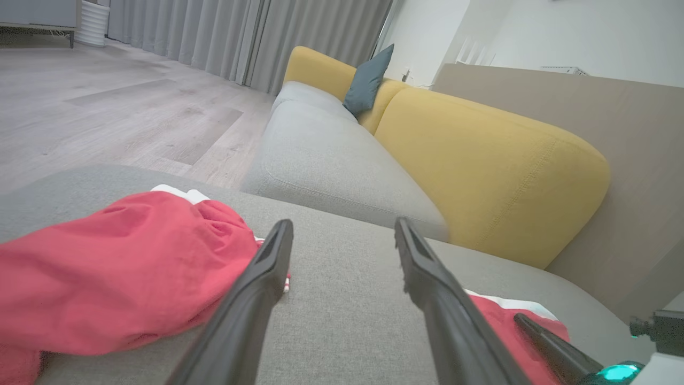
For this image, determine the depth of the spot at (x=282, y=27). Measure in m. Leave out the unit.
3.087
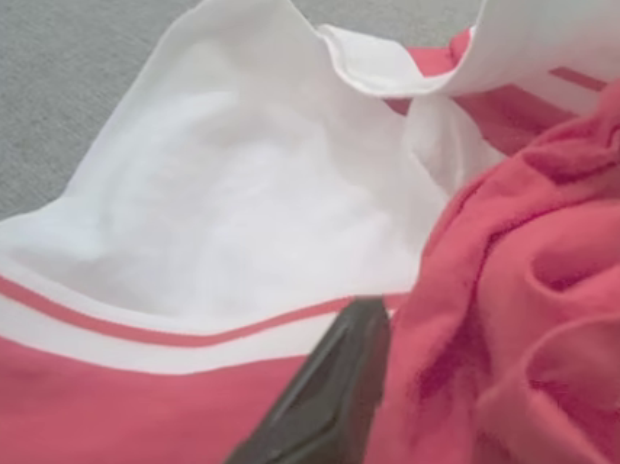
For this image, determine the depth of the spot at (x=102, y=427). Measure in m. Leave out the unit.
0.153
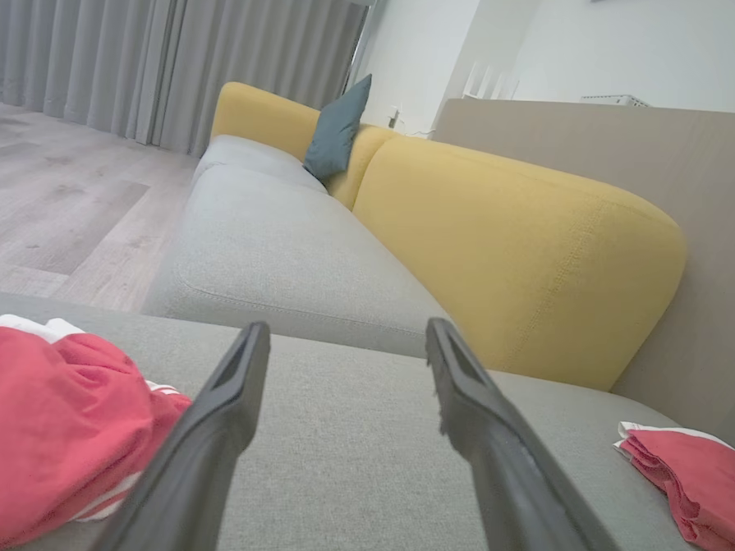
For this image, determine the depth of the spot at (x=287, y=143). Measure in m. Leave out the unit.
2.713
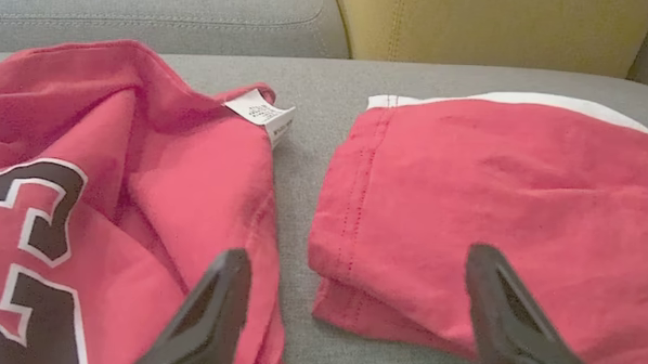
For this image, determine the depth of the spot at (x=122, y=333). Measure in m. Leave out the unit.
0.183
